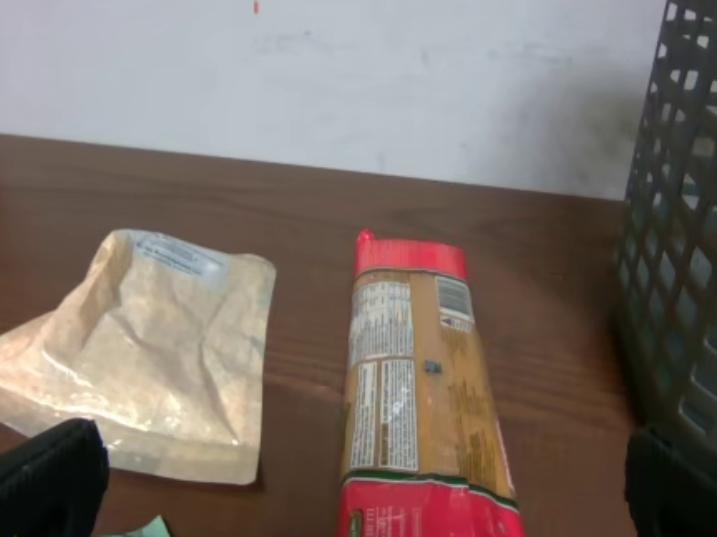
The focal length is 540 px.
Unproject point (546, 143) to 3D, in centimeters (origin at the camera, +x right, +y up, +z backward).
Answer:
(20.3, 13.5, -57.7)

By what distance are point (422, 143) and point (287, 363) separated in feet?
1.109

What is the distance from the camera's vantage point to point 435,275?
1.296 feet

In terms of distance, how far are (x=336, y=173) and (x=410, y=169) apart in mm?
86

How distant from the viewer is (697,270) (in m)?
0.262

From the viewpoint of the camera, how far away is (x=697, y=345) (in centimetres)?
25.1

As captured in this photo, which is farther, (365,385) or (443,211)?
(443,211)

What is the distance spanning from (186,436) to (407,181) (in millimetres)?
403

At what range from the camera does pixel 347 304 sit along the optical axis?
0.411 metres

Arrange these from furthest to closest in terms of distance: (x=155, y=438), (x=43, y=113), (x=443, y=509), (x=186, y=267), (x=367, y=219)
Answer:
(x=43, y=113)
(x=367, y=219)
(x=186, y=267)
(x=155, y=438)
(x=443, y=509)

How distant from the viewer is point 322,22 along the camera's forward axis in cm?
54.9

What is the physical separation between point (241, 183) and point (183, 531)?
1.299 ft

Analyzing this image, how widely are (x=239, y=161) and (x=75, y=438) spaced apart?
0.576 metres

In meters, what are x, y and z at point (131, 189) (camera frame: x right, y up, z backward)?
(-0.234, 0.082, -0.557)

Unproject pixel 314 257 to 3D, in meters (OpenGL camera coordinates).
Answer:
(-0.037, 0.009, -0.464)

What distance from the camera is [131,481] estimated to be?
0.275 m

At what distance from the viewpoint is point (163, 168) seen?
1.988 feet

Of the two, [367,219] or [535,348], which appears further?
[367,219]

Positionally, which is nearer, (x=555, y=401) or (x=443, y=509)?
(x=443, y=509)

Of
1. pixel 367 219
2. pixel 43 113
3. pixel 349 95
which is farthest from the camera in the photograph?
pixel 43 113

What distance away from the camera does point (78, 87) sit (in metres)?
0.626

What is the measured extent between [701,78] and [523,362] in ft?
0.649

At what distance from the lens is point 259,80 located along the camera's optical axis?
0.589m
